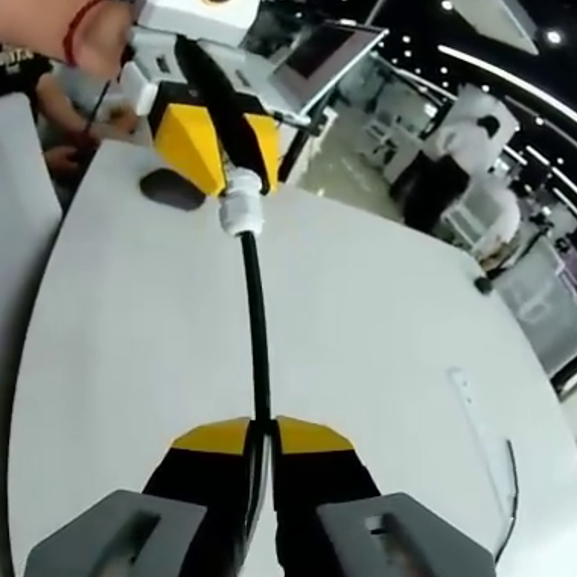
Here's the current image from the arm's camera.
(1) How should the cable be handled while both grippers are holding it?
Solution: Move the grippers gently and together so the cable isn't pulled too hard or bent sharply.
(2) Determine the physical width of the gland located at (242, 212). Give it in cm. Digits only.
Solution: 2
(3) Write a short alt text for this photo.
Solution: Two grippers hold a cable over a table in a busy indoor workspace.
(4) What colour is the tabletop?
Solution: White or very light grey
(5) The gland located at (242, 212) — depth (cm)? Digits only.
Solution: 14
